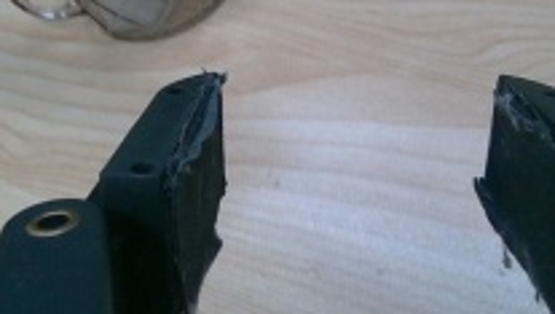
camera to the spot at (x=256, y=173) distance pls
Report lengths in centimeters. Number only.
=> 20.0
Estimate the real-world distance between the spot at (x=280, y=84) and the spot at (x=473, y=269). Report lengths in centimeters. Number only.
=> 9.7
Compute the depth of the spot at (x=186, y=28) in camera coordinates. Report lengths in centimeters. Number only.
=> 25.0
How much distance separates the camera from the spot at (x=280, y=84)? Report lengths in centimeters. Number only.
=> 21.9
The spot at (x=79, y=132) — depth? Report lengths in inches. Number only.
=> 9.2
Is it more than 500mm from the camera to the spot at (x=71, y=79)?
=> no
